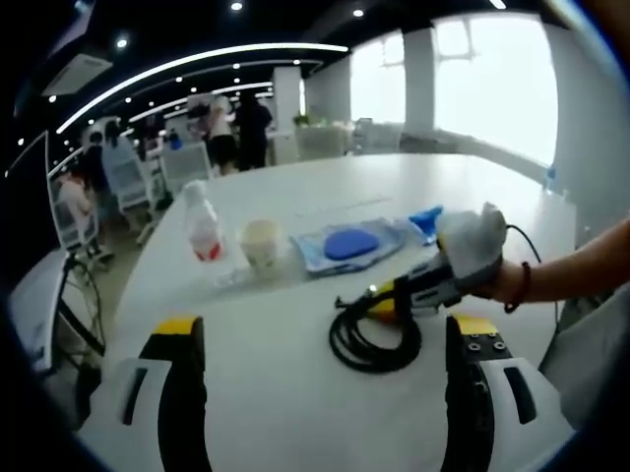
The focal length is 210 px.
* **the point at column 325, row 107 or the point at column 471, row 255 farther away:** The point at column 325, row 107
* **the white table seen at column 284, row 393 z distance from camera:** 0.17 m
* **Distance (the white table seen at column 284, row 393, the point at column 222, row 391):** 0.07 m
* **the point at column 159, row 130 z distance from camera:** 2.14 m
